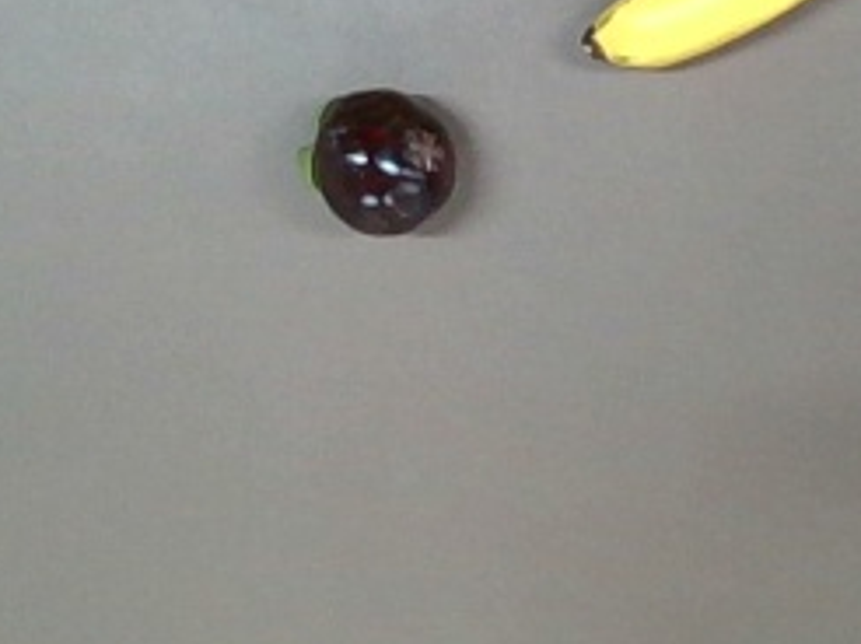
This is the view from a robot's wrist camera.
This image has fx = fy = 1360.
Give me the width of the small dark red fruit near column 376, row 162, please.
about 61 mm
Let me know the depth of the banana.
about 550 mm
How much distance separates the camera from the small dark red fruit near column 376, row 162?
about 549 mm
